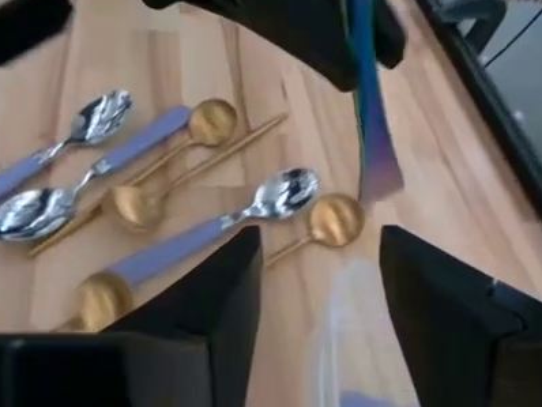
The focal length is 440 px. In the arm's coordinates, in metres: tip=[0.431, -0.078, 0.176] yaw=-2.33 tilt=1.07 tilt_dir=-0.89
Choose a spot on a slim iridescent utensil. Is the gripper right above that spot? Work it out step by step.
Slim iridescent utensil: pixel (365, 67)
Spot straight below the gripper: (233, 402)
Error right in the picture ~ -0.002 m
Error up in the picture ~ 0.022 m
Picture right, in the arm's axes = (cos(yaw), sin(yaw)) = (cos(-2.33), sin(-2.33)) = (-0.688, -0.725)
Picture up, in the arm's axes = (-sin(yaw), cos(yaw)) = (0.725, -0.688)
Move = error right * picture right + error up * picture up = -0.002 * (-0.688, -0.725) + 0.022 * (0.725, -0.688) = (0.017, -0.014) m
Goal = tip + move = (0.431, -0.078) + (0.017, -0.014) = (0.448, -0.092) m
Distance to move = sqrt(0.017**2 + (-0.014)**2) = 0.022 m
Lined up (within 0.02 m)? 0.022 >= 0.02, so no
